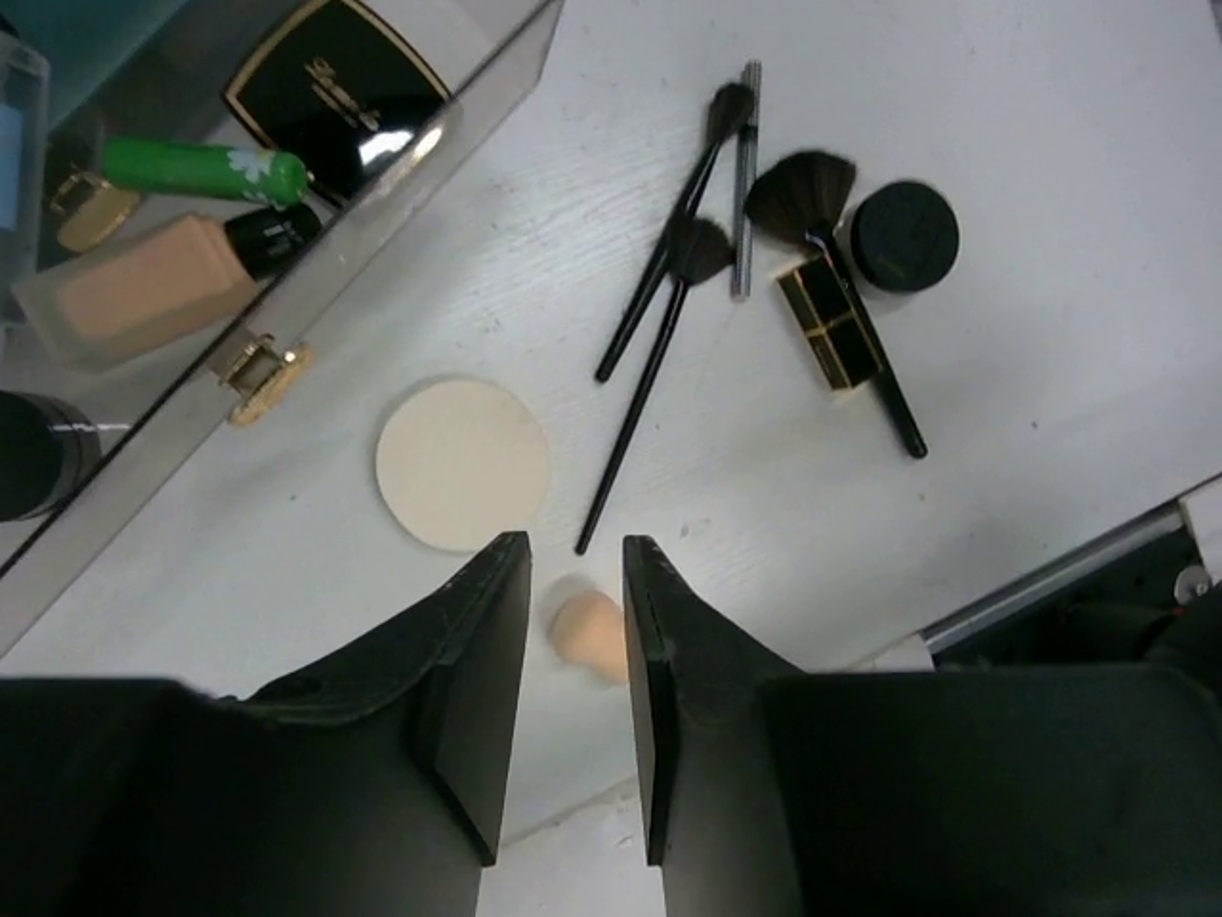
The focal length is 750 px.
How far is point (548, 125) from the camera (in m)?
0.396
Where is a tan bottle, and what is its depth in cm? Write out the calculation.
Position in the image: (117, 304)
Opposite edges: (40, 335), (318, 217)
Size in pixels = sqrt((318 - 40)^2 + (335 - 217)^2) = 302 px
Actual size: about 10.1 cm
Distance = focal length * actual size / size in pixels = 750 * 10.1 / 302 = 25.1 cm
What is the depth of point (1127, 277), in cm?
47.2
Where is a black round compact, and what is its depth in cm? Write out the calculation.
Position in the image: (905, 228)
Opposite edges: (887, 185), (921, 288)
Size in pixels = sqrt((921 - 887)^2 + (288 - 185)^2) = 108 px
Actual size: about 6.0 cm
Distance = focal length * actual size / size in pixels = 750 * 6.0 / 108 = 41.7 cm
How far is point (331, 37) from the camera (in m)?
0.273
